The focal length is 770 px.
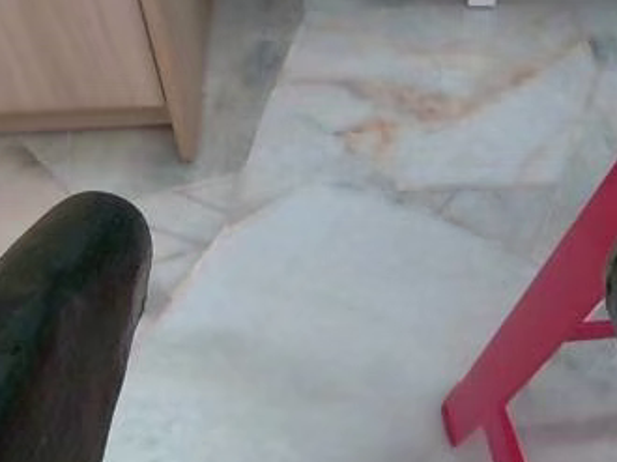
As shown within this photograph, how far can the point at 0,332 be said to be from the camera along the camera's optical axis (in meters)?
0.068

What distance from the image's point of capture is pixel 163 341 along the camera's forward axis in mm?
734

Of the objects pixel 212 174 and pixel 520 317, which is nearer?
pixel 520 317

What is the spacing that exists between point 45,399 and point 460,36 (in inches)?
38.75

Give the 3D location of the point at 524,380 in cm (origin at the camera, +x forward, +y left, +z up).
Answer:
(49.8, -14.2, -9.9)

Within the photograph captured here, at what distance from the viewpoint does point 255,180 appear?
2.784 ft

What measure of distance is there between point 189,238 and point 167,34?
21.3 centimetres

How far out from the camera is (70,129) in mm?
896

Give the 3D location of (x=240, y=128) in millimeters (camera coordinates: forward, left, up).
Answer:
(897, 83, 122)

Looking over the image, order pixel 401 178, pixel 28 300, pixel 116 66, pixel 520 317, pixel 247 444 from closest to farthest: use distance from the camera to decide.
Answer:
pixel 28 300 < pixel 520 317 < pixel 247 444 < pixel 116 66 < pixel 401 178

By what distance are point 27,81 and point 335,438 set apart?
0.460 m

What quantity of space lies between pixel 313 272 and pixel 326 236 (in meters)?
0.046

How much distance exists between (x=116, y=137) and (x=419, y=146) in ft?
1.165

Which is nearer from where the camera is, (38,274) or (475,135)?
(38,274)

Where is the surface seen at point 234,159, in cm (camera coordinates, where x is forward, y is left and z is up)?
(86.8, 8.7, 8.2)

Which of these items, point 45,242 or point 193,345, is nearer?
point 45,242

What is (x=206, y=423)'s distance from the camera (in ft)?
2.241

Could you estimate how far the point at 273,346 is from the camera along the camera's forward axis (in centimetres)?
72.8

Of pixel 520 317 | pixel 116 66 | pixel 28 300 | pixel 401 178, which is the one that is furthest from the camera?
pixel 401 178

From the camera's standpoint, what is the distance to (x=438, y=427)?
26.60 inches

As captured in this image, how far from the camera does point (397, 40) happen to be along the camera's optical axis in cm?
98.5

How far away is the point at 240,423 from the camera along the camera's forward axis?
0.683 m

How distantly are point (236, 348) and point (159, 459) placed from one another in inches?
4.83
